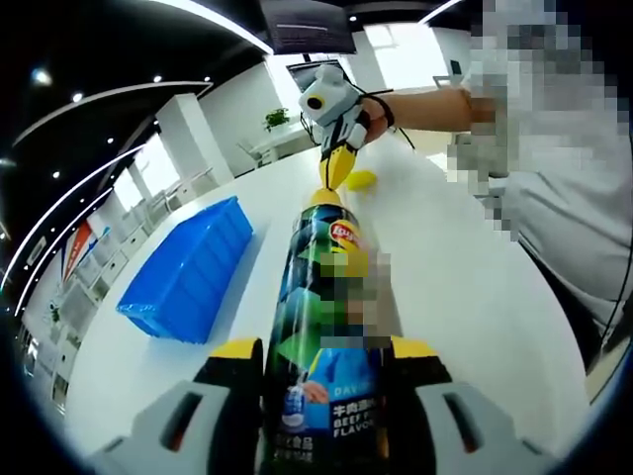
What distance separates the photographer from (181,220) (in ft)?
2.284

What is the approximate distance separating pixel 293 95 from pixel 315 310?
4.853 m

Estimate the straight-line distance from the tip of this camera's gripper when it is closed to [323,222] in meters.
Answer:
0.075

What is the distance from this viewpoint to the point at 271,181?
578 millimetres

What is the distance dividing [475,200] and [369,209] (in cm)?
15.4

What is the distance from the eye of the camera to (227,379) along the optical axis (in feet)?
0.199

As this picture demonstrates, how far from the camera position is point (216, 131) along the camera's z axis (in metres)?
3.977

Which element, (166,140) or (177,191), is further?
(166,140)

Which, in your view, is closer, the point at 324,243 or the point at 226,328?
the point at 324,243

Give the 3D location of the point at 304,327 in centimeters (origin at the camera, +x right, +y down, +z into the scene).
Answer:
(-1.0, 4.1, 9.4)

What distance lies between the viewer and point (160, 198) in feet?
6.604

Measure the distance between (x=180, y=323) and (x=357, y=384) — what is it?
0.594ft

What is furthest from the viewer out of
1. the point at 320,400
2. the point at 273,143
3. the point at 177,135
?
the point at 177,135

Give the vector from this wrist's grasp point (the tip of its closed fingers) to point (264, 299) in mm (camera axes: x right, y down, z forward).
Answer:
(-63, 14, 93)

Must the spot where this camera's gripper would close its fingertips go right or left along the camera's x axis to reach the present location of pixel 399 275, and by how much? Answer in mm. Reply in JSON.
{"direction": "right", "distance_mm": 72}

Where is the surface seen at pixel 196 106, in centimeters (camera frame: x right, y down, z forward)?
(-270.4, -284.2, 311.0)

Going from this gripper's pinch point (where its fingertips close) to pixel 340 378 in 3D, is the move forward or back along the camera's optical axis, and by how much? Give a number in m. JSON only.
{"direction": "back", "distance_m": 0.051}

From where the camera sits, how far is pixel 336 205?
193 mm

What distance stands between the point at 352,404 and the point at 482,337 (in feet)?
0.369

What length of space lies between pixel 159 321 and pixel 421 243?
281 millimetres

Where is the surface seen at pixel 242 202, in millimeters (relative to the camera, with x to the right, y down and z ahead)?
(-219, -103, 527)

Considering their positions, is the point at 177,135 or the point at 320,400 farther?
the point at 177,135

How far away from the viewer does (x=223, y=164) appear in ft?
12.787

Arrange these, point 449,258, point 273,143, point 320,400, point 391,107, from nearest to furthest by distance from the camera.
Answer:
point 320,400
point 449,258
point 391,107
point 273,143

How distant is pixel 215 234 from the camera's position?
248 mm

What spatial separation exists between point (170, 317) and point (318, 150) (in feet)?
2.246

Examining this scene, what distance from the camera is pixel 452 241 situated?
0.619 feet
